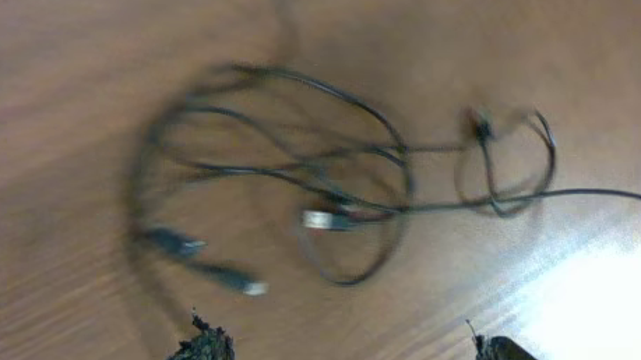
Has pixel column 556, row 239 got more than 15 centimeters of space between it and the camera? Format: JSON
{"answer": true}
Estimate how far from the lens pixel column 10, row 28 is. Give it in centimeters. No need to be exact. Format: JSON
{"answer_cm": 33}
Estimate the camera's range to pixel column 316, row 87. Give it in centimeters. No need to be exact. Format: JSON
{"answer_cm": 36}
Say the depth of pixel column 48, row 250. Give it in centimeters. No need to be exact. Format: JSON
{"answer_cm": 31}
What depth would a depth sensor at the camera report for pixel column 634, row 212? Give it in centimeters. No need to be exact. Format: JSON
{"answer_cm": 39}
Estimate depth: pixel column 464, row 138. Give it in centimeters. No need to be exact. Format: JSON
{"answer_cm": 37}
